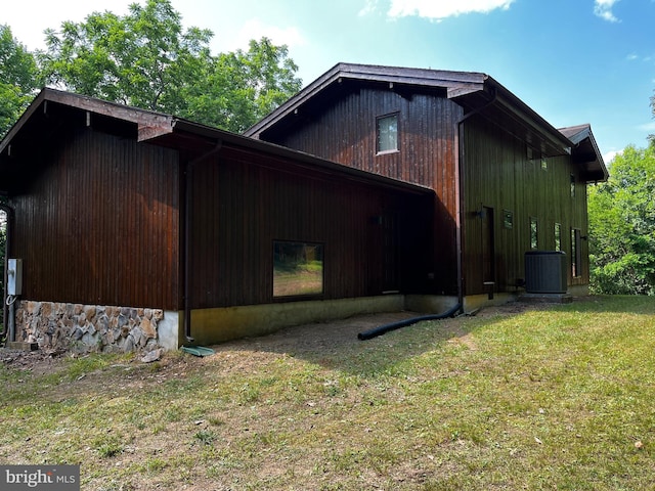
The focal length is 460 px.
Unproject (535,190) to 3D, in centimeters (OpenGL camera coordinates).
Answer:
(635, 167, -1388)

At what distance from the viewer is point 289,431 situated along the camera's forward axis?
3580mm

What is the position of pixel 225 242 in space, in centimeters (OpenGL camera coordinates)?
(-159, 4, -711)

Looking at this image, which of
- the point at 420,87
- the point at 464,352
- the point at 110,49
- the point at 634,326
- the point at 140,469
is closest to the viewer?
the point at 140,469

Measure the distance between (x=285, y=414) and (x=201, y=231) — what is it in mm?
3632

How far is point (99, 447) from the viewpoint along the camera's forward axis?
11.2 ft

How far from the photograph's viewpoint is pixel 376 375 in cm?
484

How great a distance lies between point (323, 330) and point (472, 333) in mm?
2348

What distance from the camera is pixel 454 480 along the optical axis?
270 cm

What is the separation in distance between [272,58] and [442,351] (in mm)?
28327

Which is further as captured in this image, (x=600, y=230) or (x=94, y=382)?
(x=600, y=230)

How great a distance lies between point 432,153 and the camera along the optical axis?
34.3 feet

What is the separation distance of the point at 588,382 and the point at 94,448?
4343 mm

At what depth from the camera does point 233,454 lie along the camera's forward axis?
321cm

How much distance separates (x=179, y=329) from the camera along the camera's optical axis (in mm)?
6469

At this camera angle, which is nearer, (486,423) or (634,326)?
(486,423)

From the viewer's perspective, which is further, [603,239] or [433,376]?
[603,239]

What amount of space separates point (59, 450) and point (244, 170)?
4.89m

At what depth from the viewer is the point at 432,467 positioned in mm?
2869

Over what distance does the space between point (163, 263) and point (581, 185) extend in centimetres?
1783

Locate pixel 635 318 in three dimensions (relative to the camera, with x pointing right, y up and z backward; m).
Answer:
(5.49, -1.31, -8.14)

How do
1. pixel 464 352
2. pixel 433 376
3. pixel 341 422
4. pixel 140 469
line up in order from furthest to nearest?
1. pixel 464 352
2. pixel 433 376
3. pixel 341 422
4. pixel 140 469

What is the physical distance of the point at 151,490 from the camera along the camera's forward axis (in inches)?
109
